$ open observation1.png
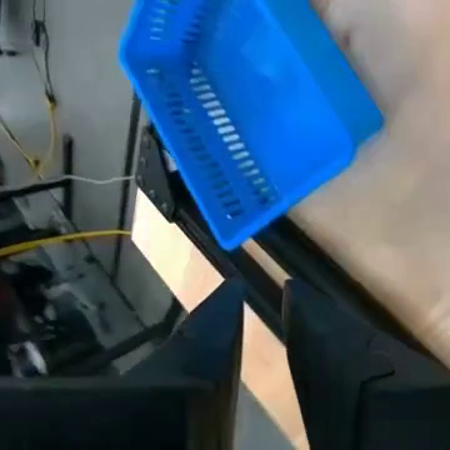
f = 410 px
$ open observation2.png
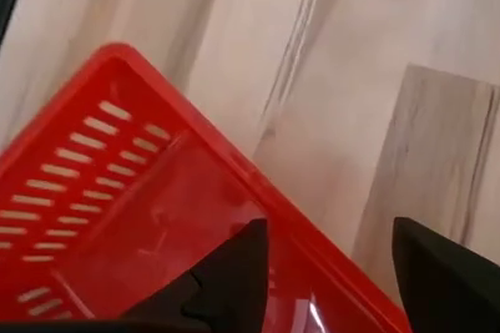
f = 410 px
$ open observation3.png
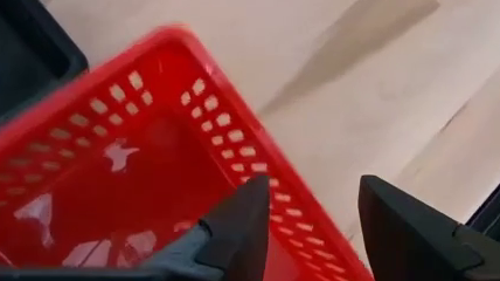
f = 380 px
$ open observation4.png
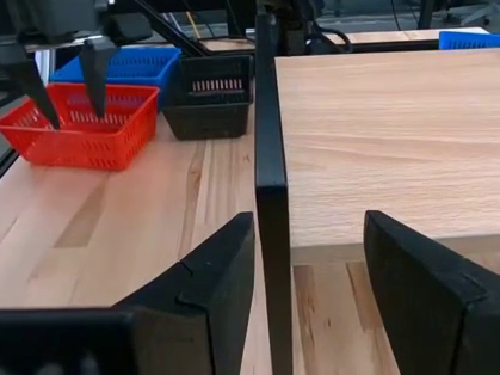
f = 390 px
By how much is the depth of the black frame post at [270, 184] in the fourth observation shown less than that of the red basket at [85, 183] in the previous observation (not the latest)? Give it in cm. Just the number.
2.6

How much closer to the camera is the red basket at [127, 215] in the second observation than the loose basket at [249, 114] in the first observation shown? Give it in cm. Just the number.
10.7

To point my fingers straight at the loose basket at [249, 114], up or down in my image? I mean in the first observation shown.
up

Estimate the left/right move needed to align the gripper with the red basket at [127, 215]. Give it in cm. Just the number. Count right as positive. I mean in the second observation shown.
-8.6

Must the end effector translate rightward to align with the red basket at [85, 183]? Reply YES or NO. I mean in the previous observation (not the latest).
NO

